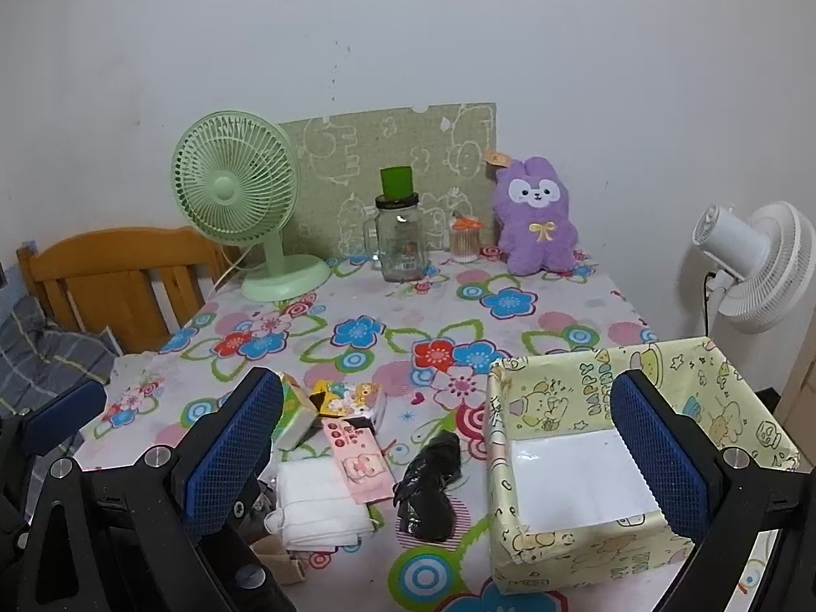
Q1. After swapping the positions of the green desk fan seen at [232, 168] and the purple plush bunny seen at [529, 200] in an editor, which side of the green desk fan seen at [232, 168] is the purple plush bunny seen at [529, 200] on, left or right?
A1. left

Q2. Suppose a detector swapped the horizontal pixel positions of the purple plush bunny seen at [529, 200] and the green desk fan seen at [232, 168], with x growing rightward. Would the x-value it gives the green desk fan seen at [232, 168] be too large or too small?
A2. too large

